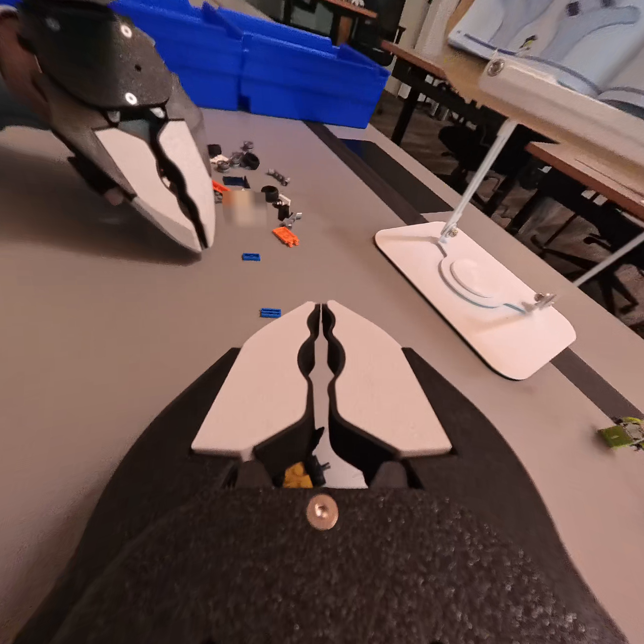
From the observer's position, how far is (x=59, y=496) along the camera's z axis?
12.9cm

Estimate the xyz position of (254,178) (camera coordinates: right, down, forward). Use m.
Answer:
(-0.089, -0.189, 0.356)

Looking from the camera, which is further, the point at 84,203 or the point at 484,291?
the point at 484,291

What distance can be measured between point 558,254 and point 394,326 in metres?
2.35

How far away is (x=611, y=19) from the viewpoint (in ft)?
0.59

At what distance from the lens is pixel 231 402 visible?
0.07 metres

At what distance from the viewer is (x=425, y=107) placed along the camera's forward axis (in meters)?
4.48

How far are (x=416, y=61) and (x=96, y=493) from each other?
224.3 centimetres

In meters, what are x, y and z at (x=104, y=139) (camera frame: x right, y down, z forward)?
(-0.142, -0.119, 0.176)

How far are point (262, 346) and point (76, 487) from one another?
12.8cm

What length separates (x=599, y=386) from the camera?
0.27 meters

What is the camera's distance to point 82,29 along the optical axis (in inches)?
6.44

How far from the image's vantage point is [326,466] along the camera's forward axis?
0.16 m

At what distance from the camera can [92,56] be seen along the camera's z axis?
167mm

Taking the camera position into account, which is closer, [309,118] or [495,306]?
[495,306]

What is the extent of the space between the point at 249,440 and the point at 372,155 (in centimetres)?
58.1

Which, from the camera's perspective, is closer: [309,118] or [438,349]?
[438,349]

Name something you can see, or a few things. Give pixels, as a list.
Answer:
- blue tile (270, 312)
